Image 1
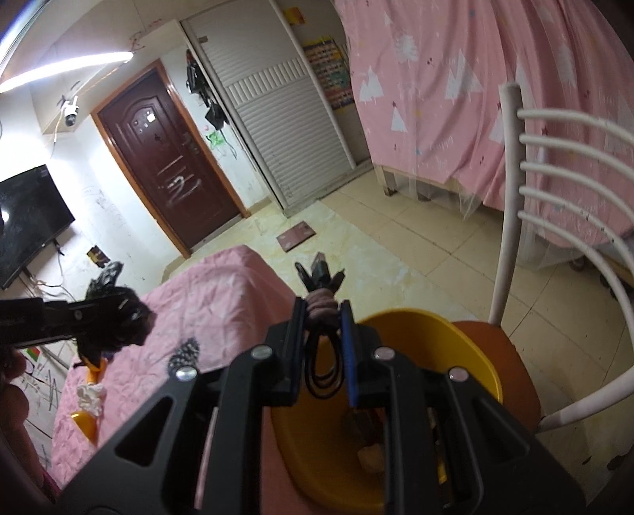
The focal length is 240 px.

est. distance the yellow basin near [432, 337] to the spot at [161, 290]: 1.3 feet.
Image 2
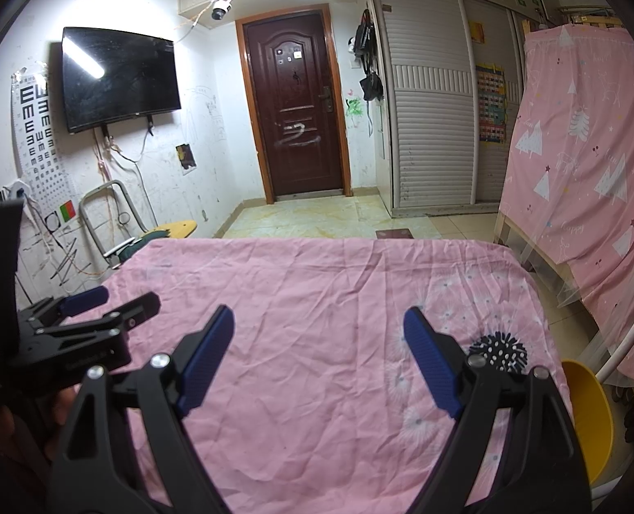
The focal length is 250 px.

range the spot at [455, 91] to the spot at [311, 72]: 4.4 feet.
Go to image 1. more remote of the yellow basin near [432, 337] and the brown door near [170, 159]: The brown door.
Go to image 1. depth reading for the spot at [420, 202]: 5.0 feet.
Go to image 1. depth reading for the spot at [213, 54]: 4.2 feet.
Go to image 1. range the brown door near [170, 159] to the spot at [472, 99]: 8.5 feet.
